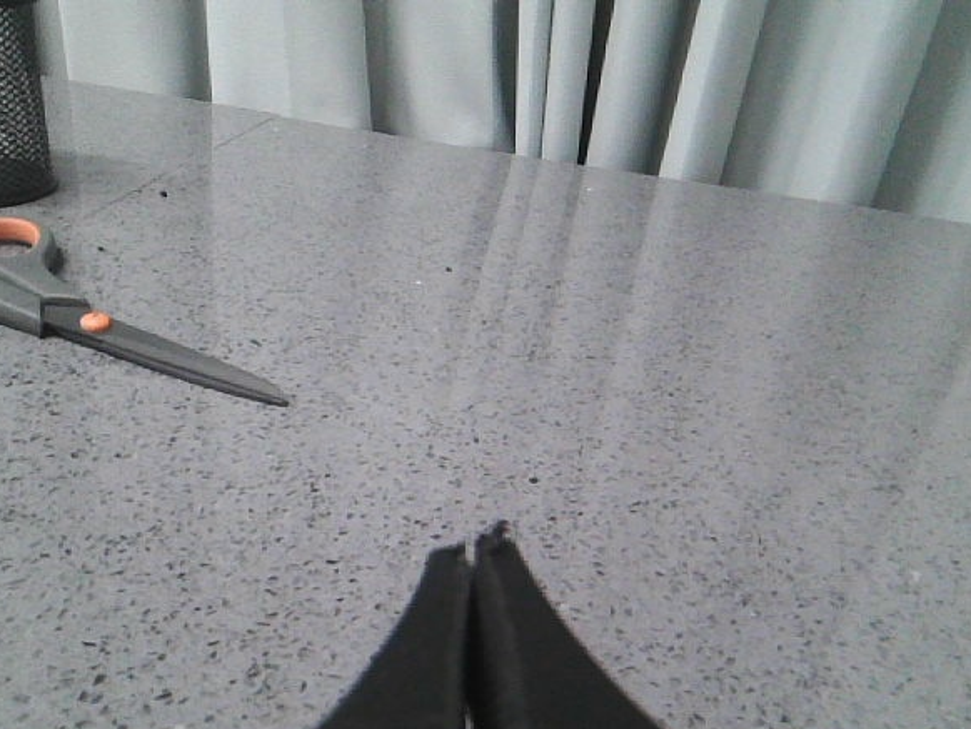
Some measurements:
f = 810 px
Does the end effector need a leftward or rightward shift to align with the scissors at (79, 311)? left
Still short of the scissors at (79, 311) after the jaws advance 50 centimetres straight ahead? no
